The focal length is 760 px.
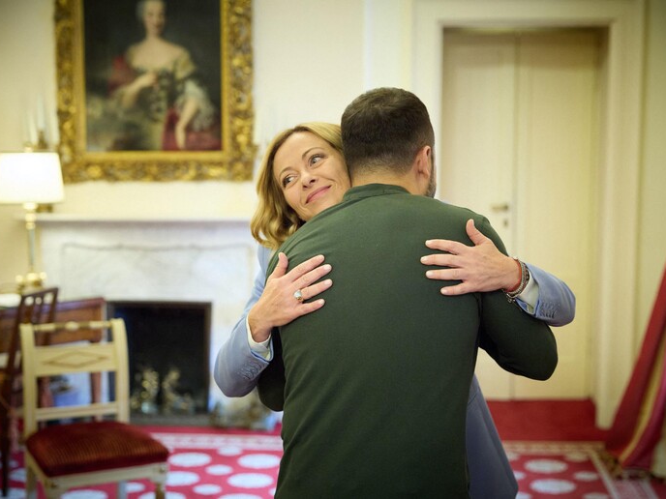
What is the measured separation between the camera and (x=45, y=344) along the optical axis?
4.02 metres

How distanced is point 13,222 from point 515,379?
363 centimetres

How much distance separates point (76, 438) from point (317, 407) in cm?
192

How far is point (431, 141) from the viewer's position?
1.47 metres

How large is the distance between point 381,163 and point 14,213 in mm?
4355

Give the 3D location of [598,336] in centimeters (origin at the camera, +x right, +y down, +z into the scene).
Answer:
(170, 55, 481)

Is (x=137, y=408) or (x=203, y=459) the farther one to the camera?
(x=137, y=408)

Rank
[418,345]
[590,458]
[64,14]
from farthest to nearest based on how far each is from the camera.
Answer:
[64,14] > [590,458] > [418,345]

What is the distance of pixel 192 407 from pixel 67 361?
1.98 metres

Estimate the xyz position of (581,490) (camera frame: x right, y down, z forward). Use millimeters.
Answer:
(1210, 1177, 3668)

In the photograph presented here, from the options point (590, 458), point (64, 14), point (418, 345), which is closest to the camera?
point (418, 345)

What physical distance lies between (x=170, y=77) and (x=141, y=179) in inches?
27.6

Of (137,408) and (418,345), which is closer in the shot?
(418,345)

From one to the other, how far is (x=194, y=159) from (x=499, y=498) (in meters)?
3.80

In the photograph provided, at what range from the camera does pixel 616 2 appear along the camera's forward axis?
15.1 ft

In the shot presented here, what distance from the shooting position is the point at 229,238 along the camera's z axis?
5.02 metres

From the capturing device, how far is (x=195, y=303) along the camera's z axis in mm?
5060

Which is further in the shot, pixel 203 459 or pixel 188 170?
pixel 188 170

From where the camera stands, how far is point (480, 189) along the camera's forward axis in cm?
531

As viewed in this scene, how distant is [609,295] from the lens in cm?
475

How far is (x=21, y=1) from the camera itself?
16.6 feet

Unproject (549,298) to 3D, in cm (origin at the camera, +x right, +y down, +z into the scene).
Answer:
(41, 9, 141)

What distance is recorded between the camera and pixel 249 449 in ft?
14.3
